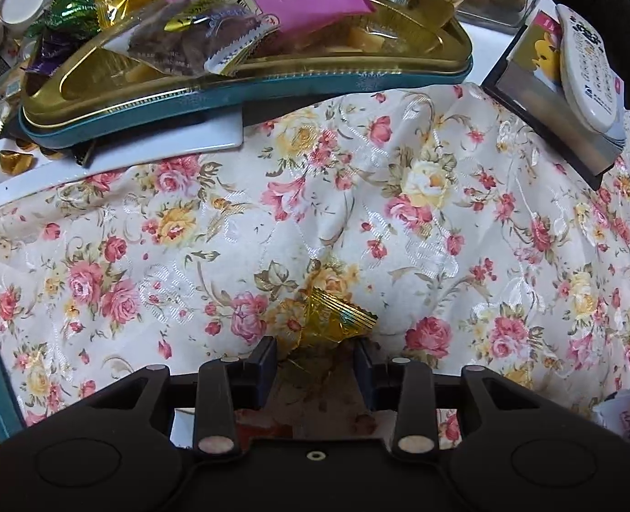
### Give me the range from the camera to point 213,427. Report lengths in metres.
about 0.065 metres

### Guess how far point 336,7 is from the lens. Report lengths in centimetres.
about 15.6 centimetres

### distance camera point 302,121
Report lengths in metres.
about 0.176 metres

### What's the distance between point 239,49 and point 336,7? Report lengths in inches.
about 2.8 inches

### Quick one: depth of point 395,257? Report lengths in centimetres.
about 17.6 centimetres

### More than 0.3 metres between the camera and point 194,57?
no

